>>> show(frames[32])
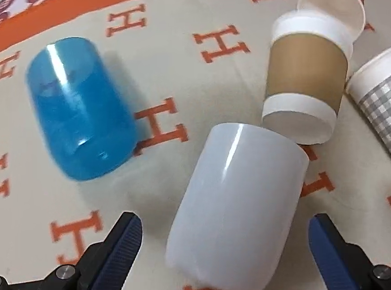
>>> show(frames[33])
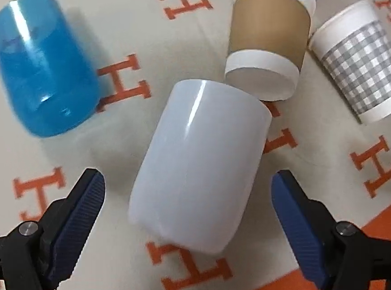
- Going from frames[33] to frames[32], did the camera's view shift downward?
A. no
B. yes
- A
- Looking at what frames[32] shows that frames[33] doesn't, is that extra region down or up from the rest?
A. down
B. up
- B
